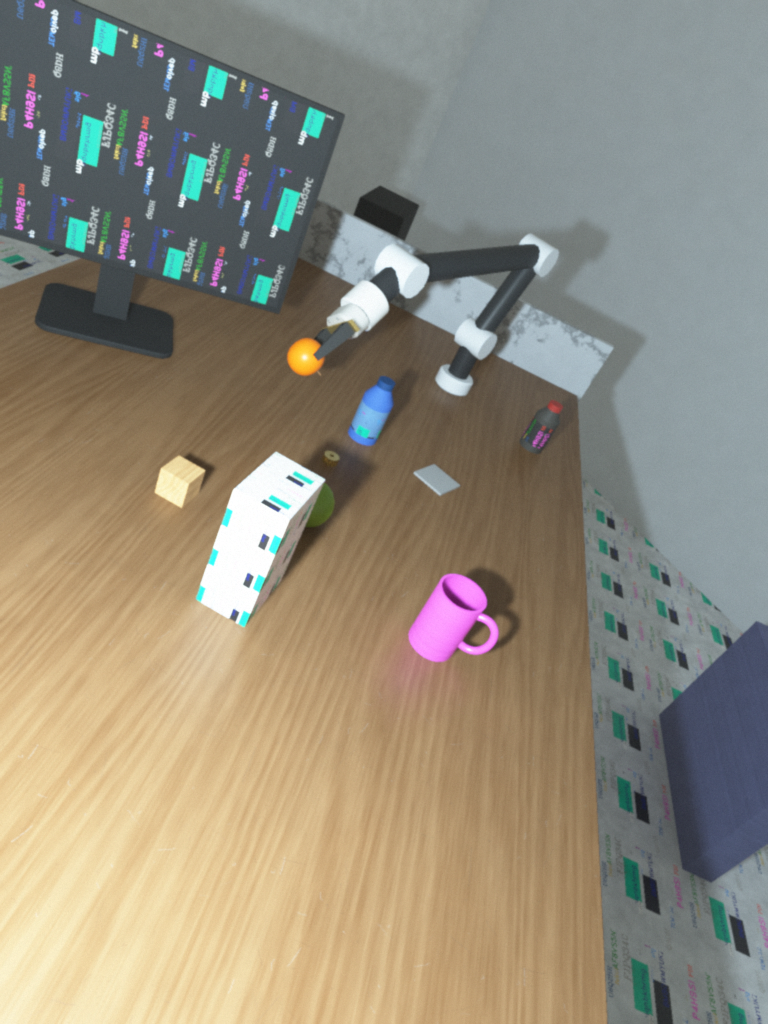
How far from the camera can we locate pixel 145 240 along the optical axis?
3.776ft

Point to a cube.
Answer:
(179, 481)

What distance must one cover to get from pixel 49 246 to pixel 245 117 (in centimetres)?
37.6

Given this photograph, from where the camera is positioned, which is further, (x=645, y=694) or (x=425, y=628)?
(x=645, y=694)

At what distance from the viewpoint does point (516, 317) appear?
1831mm

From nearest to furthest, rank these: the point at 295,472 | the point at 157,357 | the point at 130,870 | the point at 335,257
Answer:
the point at 130,870 → the point at 295,472 → the point at 157,357 → the point at 335,257

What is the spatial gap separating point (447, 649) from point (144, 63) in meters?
0.922

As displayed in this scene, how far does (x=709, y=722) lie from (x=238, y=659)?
6.096ft

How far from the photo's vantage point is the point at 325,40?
362.8 centimetres

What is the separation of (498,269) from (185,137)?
617 millimetres

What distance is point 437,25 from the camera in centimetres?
387.8

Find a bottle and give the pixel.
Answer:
(541, 427)

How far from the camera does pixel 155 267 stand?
1183mm

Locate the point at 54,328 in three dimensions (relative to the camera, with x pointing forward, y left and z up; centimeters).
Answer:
(113.5, 53.5, 29.8)

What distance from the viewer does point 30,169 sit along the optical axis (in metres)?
1.050

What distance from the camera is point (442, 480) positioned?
1264 millimetres

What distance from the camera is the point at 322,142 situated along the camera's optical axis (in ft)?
3.644

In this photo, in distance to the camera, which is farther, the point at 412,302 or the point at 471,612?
the point at 412,302

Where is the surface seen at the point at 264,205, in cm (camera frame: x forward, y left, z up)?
(115.5, 19.7, 50.6)
